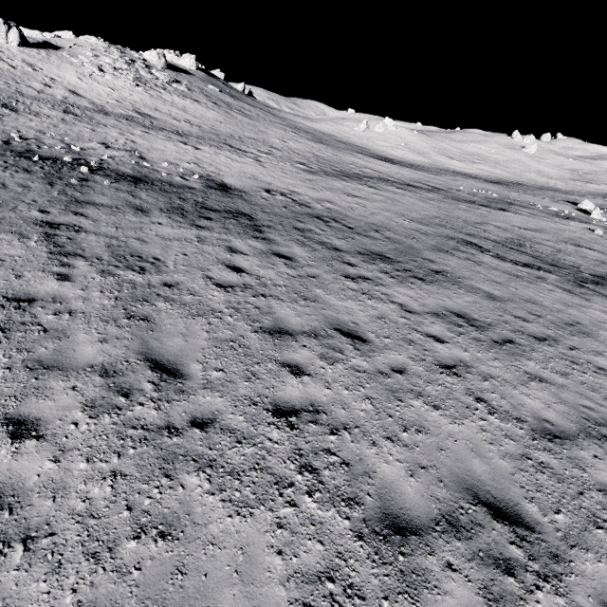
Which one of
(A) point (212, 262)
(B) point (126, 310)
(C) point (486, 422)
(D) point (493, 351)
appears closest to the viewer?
(C) point (486, 422)

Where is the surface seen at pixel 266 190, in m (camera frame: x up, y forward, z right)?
(6.42, 17.20, -2.12)

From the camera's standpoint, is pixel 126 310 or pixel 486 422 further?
pixel 126 310

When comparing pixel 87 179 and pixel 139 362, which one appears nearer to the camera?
pixel 139 362

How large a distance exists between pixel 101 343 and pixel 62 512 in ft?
9.46

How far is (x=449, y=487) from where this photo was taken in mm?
4582

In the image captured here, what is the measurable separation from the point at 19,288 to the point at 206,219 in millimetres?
6473

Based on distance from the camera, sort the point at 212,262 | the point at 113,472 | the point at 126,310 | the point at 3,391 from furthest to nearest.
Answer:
the point at 212,262, the point at 126,310, the point at 3,391, the point at 113,472

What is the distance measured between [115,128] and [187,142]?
500 cm

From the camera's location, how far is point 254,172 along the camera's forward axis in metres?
20.6

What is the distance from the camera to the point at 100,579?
3061mm

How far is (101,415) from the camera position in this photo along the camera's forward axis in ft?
14.7

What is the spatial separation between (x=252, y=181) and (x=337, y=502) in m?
17.7

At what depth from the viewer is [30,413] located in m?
4.30

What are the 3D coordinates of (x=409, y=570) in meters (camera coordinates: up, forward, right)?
(-3.19, 3.63, 1.26)

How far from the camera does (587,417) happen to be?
6.49 metres

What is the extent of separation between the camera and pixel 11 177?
11352 millimetres

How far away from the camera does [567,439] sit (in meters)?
5.86

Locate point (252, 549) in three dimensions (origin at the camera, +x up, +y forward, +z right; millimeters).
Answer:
(-2841, 3504, -586)

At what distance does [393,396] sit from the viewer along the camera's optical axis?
591 centimetres

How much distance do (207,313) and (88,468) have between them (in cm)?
365

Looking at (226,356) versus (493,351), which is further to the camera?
(493,351)

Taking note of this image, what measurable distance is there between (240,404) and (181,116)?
120 feet
